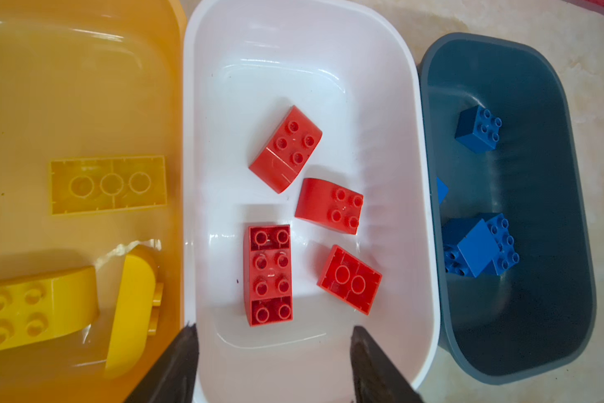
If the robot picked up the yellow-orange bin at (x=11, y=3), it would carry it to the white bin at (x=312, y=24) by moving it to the right in the frame.
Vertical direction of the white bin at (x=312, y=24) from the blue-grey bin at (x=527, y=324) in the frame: up
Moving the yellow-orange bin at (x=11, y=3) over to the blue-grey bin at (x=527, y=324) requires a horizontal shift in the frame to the right.
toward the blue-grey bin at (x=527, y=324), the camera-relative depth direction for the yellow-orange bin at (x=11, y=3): farther
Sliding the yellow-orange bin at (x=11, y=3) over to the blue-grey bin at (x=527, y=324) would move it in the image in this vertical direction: down.
